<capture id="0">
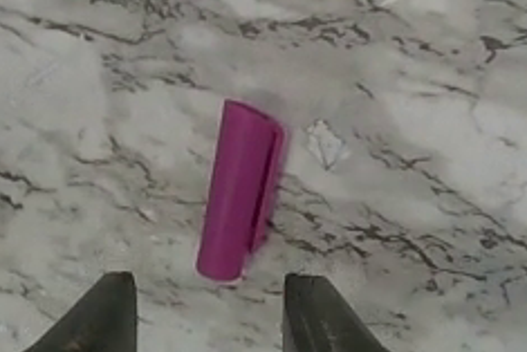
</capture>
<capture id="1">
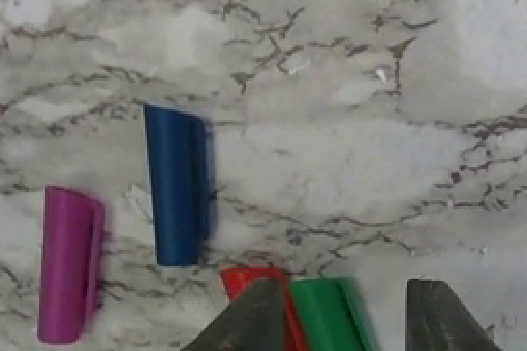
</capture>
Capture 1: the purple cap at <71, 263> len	4.1 centimeters
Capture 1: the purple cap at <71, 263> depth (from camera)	21.3 centimeters
